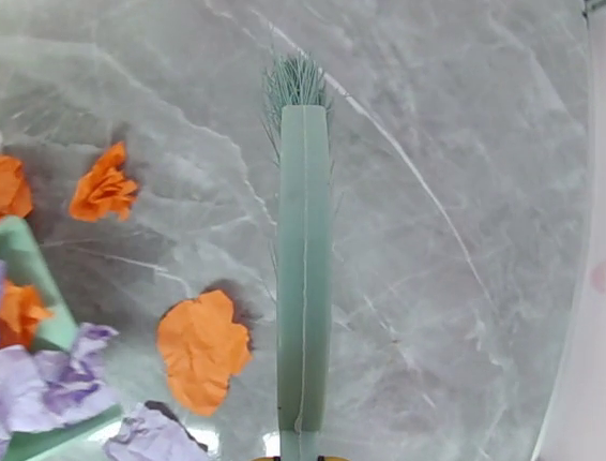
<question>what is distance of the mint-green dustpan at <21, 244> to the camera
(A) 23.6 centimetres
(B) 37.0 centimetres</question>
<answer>A</answer>
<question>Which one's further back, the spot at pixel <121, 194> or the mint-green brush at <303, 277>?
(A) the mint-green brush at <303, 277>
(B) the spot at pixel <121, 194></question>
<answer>B</answer>
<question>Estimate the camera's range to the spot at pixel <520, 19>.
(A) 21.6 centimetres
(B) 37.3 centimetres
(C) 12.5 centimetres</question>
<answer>B</answer>
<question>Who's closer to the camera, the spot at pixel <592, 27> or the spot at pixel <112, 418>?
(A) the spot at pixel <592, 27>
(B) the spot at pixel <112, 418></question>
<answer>B</answer>
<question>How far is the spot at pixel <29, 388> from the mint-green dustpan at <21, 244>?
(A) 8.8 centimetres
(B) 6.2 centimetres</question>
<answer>A</answer>
